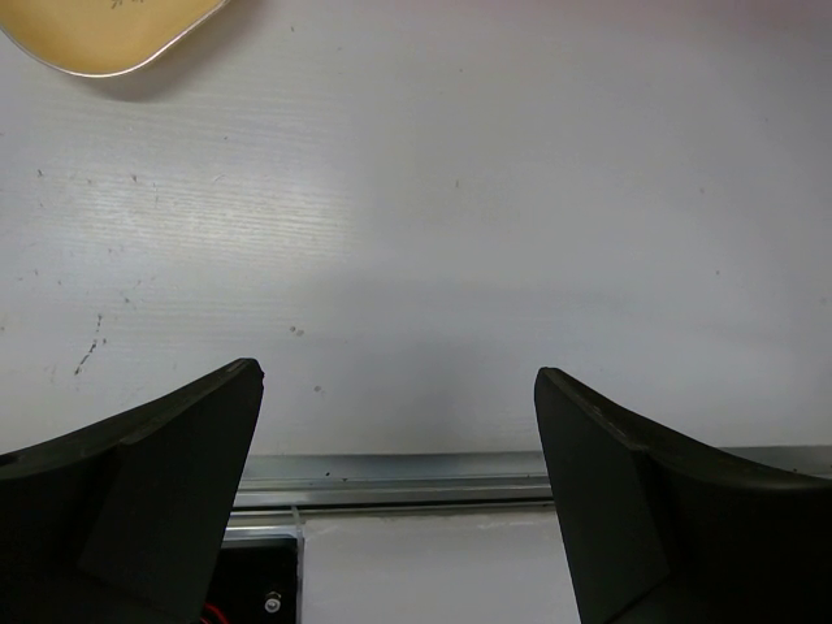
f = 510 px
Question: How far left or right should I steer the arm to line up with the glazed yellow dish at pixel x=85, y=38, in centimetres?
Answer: Looks like 18.5 centimetres to the left.

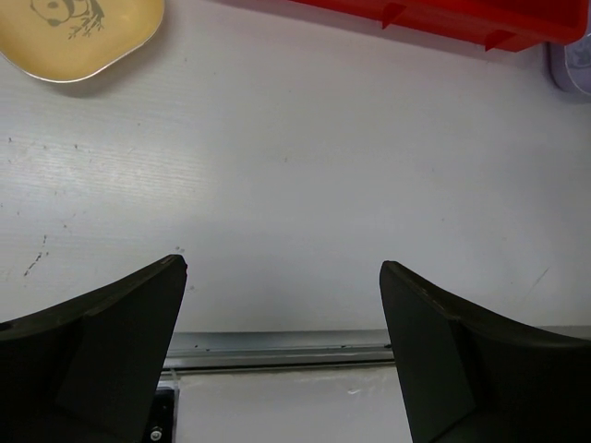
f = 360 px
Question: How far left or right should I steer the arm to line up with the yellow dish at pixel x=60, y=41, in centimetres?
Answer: Looks like 20.6 centimetres to the left.

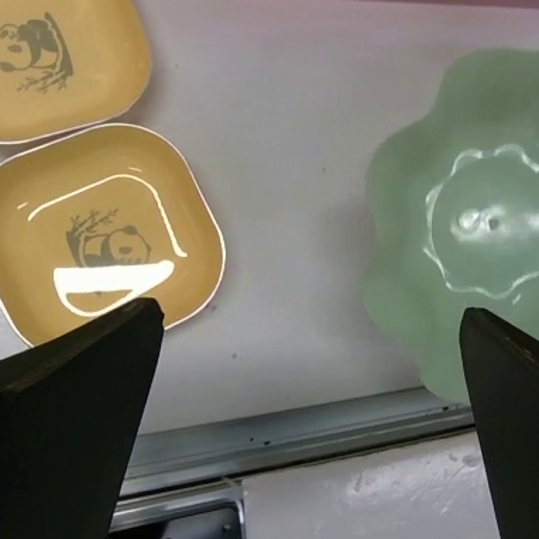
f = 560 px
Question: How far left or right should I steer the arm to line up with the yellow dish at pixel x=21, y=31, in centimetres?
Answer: Looks like 21.5 centimetres to the left.

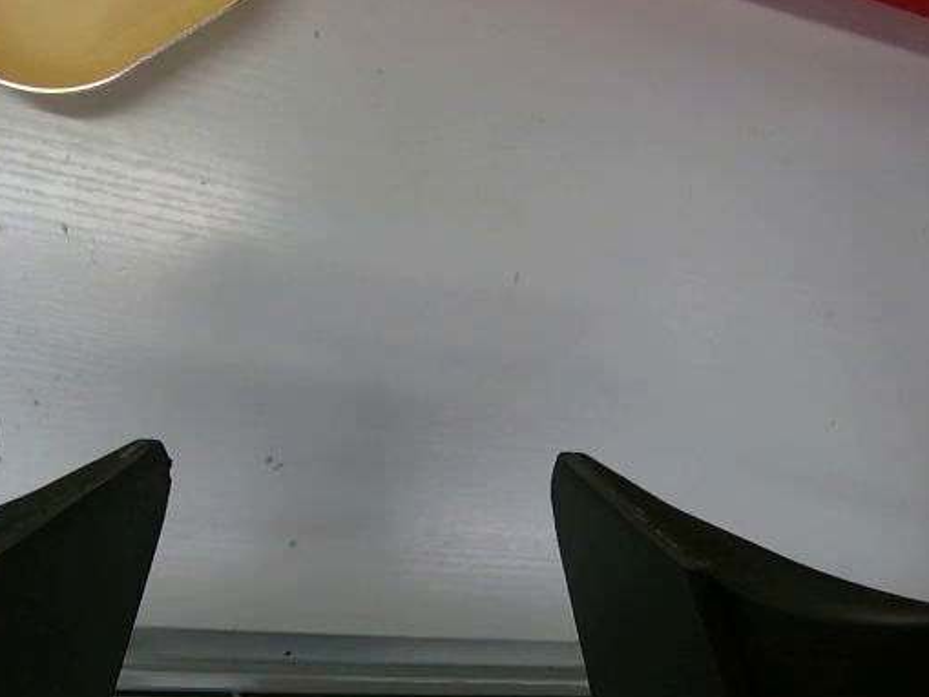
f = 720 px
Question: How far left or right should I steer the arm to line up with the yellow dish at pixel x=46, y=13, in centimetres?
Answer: Looks like 12.7 centimetres to the left.

